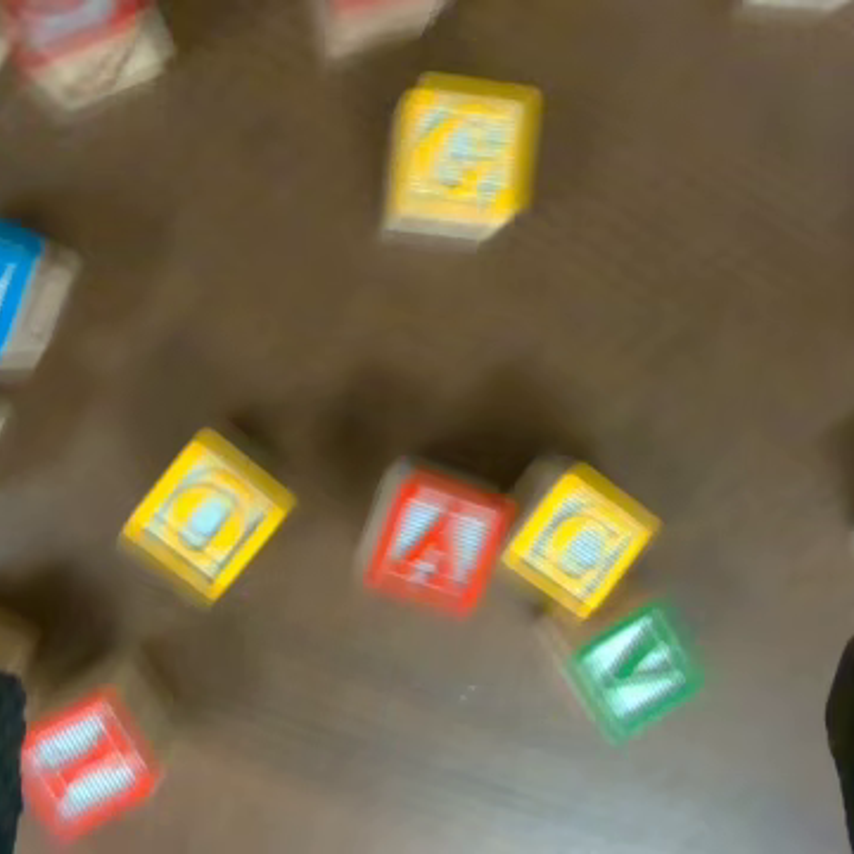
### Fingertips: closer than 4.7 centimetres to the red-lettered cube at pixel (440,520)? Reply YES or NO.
NO

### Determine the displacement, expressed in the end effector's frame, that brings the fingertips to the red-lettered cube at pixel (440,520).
1.1 centimetres to the right, then 3.7 centimetres down, then 9.9 centimetres forward

